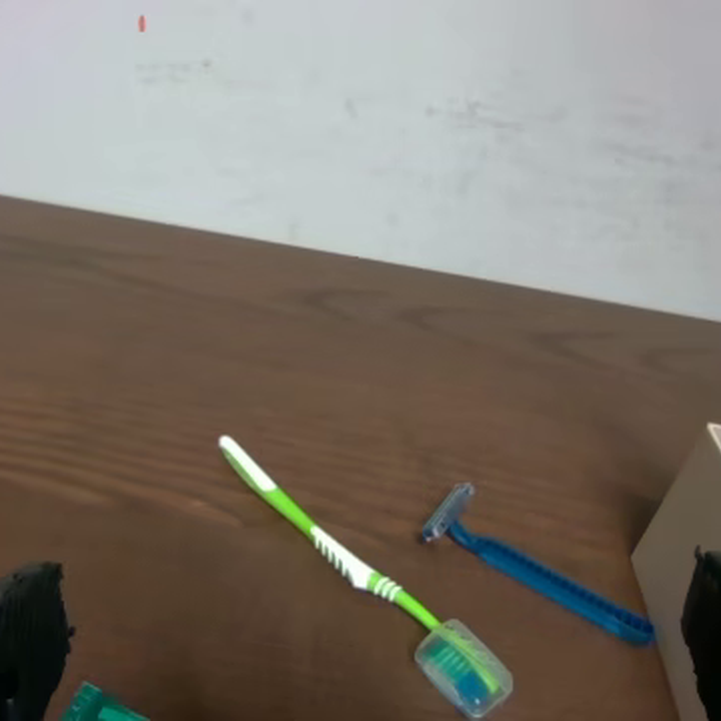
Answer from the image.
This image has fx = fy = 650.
Would turning the camera to the right make the blue razor seen at (x=547, y=581) drift toward the edge of the frame?
Answer: no
From the camera's view, if a tape measure were pulled out from the blue razor seen at (x=547, y=581) to reach the gripper, which way would it extend, left or right?
Answer: left
